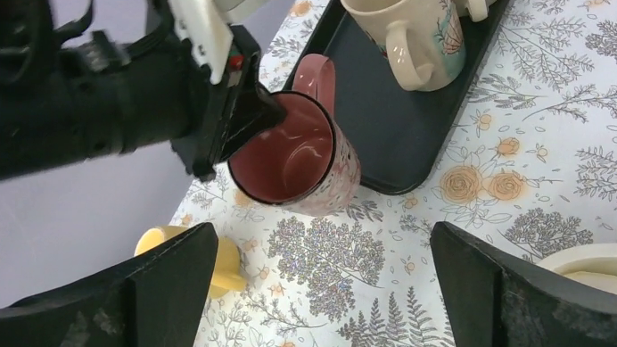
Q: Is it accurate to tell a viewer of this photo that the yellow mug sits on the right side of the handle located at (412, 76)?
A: No.
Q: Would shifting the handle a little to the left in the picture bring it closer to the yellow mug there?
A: Yes.
